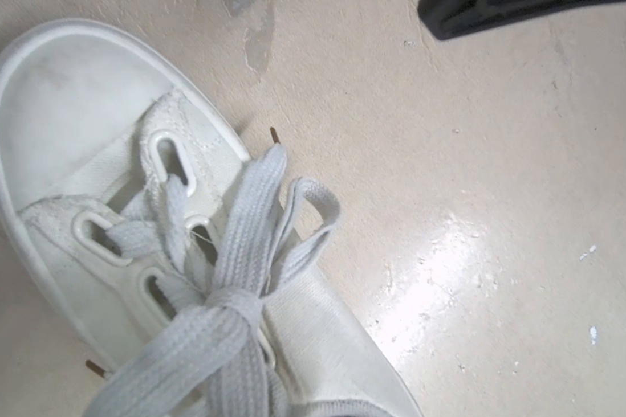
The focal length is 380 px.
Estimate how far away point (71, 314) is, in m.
0.141
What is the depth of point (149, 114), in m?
0.135
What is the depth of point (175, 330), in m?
0.097
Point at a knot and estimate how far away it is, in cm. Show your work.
Location: (236, 298)
Edge pixels: (215, 290), (260, 317)
Apparent size = sqrt((260 - 215)^2 + (317 - 290)^2) = 52 px
Physical size: about 1.6 cm
Depth = focal length * physical size / apparent size = 380 * 1.6 / 52 = 11.7 cm
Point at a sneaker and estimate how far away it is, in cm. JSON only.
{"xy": [149, 225], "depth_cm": 13.5}
